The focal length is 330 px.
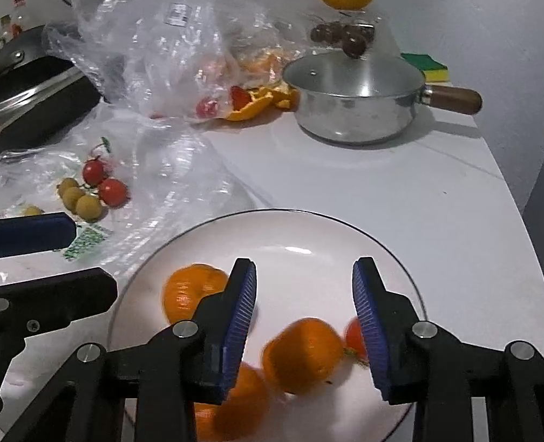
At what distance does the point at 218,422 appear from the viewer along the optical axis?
0.124 meters

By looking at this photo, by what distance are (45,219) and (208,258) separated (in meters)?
0.116

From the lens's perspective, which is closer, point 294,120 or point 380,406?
point 380,406

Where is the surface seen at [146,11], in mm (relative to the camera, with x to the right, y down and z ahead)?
(-166, -255, 337)

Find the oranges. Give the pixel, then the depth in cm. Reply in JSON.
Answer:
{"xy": [304, 355], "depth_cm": 14.4}

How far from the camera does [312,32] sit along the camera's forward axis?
1.544 ft

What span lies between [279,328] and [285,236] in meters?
0.066

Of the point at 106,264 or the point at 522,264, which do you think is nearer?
the point at 522,264

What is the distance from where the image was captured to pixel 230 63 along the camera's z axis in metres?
0.387

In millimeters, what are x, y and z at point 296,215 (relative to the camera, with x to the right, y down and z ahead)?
(17, -4, 230)

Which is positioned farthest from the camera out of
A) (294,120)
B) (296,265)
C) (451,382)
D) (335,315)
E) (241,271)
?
(294,120)

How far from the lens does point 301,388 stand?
0.470 feet

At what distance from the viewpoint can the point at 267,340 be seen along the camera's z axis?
19.0 centimetres

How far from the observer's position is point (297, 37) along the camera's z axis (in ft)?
1.555

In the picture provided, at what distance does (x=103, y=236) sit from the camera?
0.914 feet

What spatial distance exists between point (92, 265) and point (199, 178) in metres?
0.123

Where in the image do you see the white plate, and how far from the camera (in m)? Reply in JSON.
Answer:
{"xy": [391, 263], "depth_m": 0.190}

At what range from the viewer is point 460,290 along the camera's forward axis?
7.91 inches

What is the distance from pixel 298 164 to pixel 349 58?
14.5 centimetres
